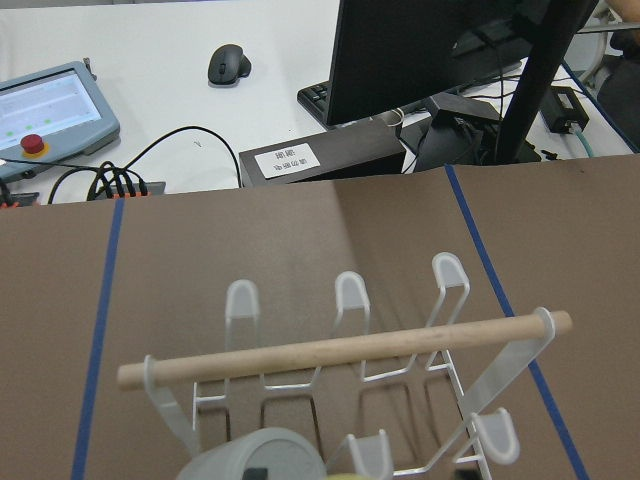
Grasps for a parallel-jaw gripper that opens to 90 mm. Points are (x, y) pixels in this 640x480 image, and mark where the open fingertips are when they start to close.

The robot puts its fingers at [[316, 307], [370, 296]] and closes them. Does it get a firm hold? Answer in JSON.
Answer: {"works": true}

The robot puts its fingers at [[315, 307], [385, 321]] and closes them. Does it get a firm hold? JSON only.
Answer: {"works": true}

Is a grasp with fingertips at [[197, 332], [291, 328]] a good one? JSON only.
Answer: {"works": true}

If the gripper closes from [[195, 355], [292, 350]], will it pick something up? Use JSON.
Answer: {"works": false, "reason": "blocked"}

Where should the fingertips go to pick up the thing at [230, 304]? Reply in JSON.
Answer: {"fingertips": [[214, 325], [277, 322]]}

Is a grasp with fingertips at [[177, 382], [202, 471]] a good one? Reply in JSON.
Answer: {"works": false, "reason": "finger_hits_object"}

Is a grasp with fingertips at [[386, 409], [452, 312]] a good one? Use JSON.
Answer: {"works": true}

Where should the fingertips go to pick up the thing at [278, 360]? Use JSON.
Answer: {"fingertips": [[348, 328], [380, 406]]}

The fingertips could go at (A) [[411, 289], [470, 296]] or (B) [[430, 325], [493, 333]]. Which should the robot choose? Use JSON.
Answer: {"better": "A", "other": "slips"}

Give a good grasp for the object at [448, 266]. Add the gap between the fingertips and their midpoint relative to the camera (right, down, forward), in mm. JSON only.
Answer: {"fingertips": [[415, 279], [465, 313]], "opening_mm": 41, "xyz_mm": [83, 40, 324]}

